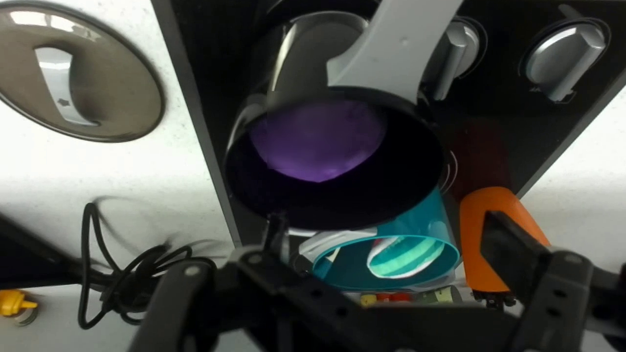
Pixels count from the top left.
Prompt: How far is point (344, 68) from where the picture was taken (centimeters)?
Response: 14.0 centimeters.

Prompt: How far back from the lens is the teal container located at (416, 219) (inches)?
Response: 9.6 inches.

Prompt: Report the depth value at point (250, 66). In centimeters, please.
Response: 21.2 centimeters.

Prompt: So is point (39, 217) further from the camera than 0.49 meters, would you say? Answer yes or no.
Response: No.

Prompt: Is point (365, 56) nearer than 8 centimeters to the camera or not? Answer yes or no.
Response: No.

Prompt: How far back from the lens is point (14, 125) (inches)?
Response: 10.7 inches.

